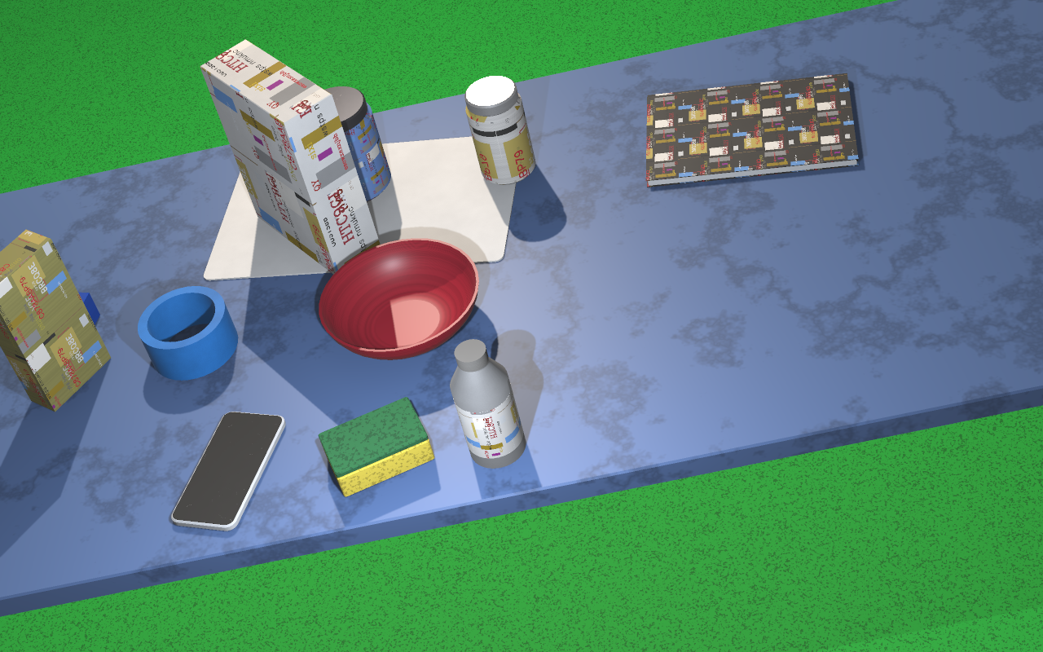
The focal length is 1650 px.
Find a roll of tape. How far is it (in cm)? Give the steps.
Position in the image: (195, 348)
Edge pixels: (147, 352), (228, 313)
Apparent size = √((228 - 147)² + (352 - 313)²) = 90 px
Actual size ≈ 9.5 cm
Distance from the camera = focal length · actual size / apparent size = 1650 · 9.5 / 90 = 174.2 cm
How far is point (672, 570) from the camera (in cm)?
260.6
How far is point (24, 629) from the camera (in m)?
2.764
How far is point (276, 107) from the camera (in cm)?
171.9
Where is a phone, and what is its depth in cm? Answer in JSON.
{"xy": [228, 471], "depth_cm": 165.2}
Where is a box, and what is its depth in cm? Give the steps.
Position in the image: (292, 154)
Edge pixels: (251, 43), (338, 269)
Apparent size = √((338 - 251)² + (269 - 43)²) = 242 px
Actual size ≈ 26.5 cm
Distance from the camera = focal length · actual size / apparent size = 1650 · 26.5 / 242 = 180.7 cm
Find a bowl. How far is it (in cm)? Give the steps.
Position in the image: (399, 298)
Edge pixels: (323, 325), (477, 273)
Apparent size = √((477 - 323)² + (325 - 273)²) = 163 px
Actual size ≈ 17.3 cm
Distance from the camera = focal length · actual size / apparent size = 1650 · 17.3 / 163 = 175.1 cm
